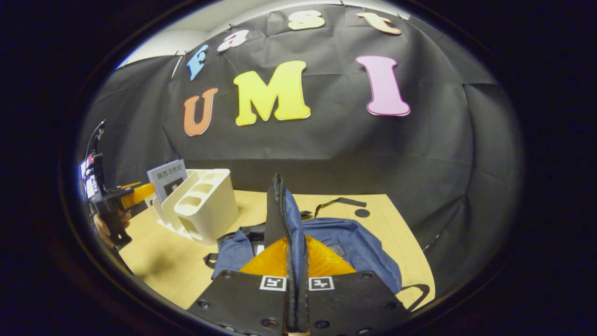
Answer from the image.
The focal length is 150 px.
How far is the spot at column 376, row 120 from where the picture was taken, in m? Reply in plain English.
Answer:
The distance between the lens and the spot at column 376, row 120 is 0.432 m.
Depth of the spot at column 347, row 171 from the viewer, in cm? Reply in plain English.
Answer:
Along the camera's viewing axis, the spot at column 347, row 171 is 56.1 cm out.
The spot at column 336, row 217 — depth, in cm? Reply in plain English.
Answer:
Measured from the camera, the spot at column 336, row 217 is 48.4 cm away.
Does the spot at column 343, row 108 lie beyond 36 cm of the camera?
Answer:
Yes
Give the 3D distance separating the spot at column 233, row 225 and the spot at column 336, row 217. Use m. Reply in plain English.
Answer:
Measured point to point, the spot at column 233, row 225 and the spot at column 336, row 217 are 0.344 m apart.
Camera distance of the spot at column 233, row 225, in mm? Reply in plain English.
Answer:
The camera is separated from the spot at column 233, row 225 by 464 mm.
